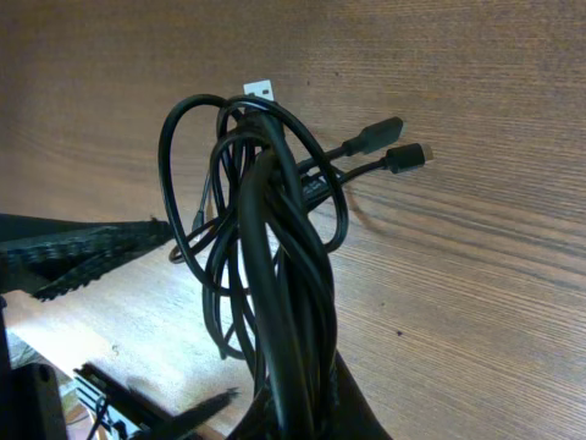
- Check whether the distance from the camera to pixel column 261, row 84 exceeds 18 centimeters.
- Yes.
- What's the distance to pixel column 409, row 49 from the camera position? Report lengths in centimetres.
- Looks like 23.3 centimeters.
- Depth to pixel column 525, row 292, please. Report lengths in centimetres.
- Depth: 22.3 centimeters.
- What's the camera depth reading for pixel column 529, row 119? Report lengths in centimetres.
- About 20.3 centimeters from the camera.
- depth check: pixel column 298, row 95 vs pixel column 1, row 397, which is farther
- Pixel column 298, row 95 lies farther out.
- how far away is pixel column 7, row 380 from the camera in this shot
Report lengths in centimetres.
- 17.0 centimeters or so.
